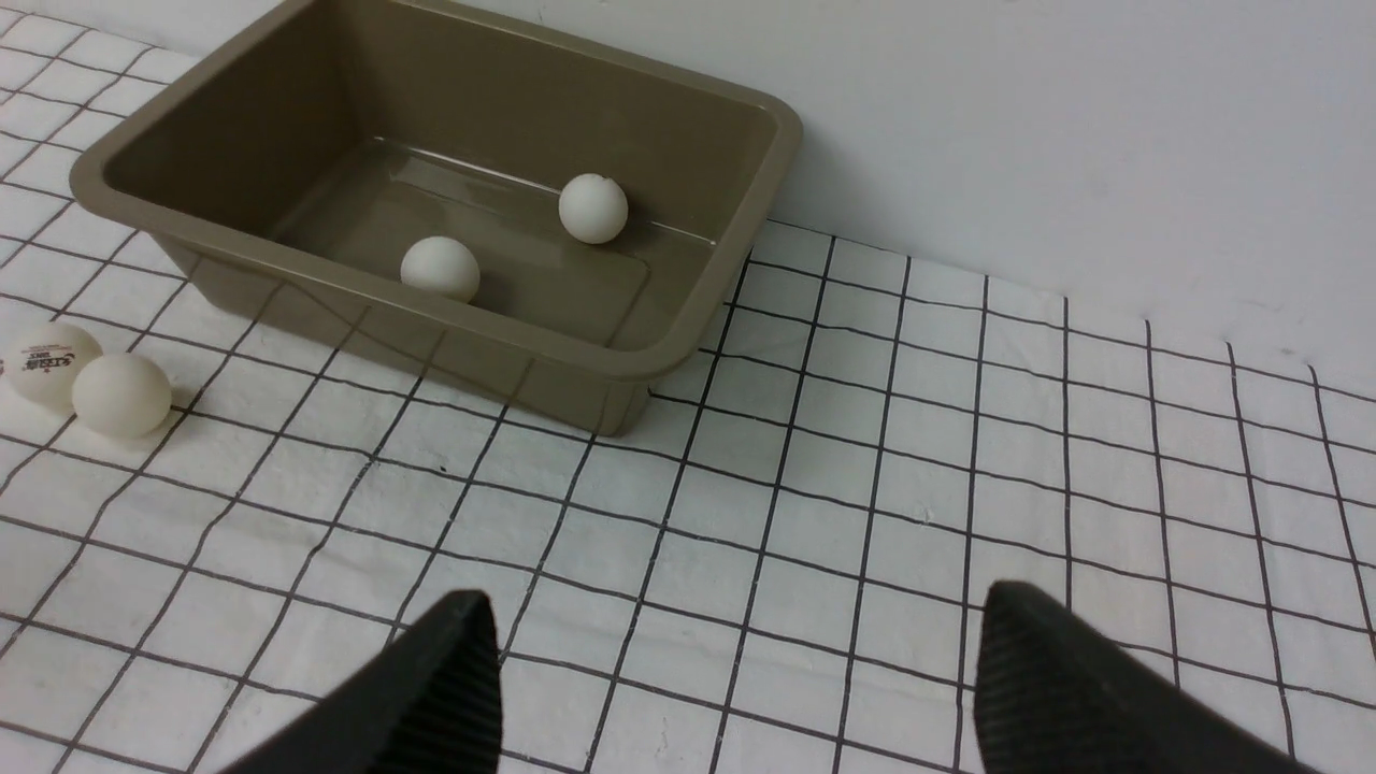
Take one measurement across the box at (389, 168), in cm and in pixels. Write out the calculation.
Actual span ≈ 30.6 cm
Endpoints: (159, 94), (733, 280)
Span in pixels = √((733 - 159)² + (280 - 94)²) = 603 px
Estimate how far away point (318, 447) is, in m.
0.473
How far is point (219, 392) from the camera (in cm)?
48.8
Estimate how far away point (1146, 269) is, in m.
0.572
